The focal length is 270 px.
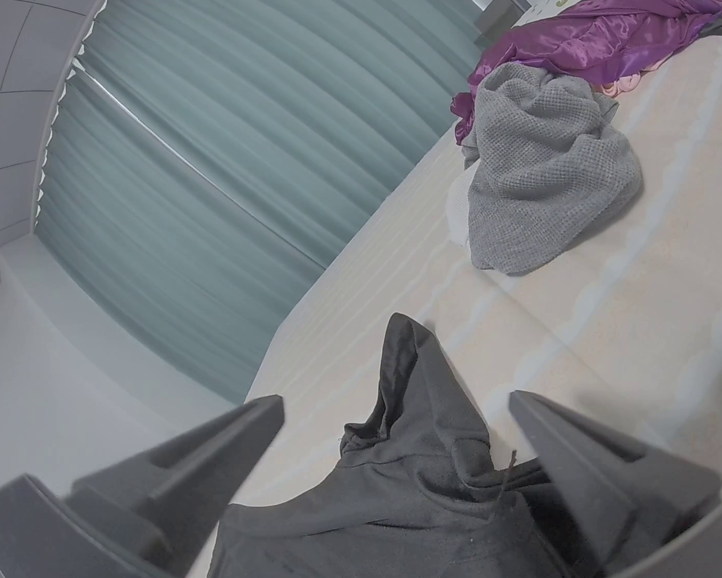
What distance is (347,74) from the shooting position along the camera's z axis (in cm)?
109.0

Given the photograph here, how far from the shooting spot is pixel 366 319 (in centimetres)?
41.8

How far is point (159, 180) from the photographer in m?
1.368

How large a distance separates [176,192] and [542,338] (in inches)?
73.58

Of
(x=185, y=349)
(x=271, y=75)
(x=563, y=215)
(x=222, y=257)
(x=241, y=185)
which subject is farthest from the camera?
(x=185, y=349)

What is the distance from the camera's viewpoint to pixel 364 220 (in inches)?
57.01

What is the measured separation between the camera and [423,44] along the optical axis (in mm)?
995

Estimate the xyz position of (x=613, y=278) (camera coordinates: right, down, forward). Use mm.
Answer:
(148, -3, 117)

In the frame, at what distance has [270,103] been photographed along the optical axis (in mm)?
1168

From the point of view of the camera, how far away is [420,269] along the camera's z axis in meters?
0.363

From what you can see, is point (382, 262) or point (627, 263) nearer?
point (627, 263)

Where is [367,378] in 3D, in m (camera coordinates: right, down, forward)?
(0.007, 0.104, 0.304)

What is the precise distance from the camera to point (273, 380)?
731 mm

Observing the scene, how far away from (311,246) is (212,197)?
2.177ft

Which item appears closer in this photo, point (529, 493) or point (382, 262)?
point (529, 493)

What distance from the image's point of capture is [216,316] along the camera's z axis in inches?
71.52

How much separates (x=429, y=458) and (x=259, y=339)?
1.919m

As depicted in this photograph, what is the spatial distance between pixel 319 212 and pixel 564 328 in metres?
1.422

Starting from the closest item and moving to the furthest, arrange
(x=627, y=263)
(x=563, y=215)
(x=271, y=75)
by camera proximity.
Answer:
(x=627, y=263)
(x=563, y=215)
(x=271, y=75)

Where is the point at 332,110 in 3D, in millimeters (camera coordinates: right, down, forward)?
(-164, -891, 1179)

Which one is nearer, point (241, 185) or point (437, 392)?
point (437, 392)

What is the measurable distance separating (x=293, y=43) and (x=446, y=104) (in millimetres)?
856

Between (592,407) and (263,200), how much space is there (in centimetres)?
157.4
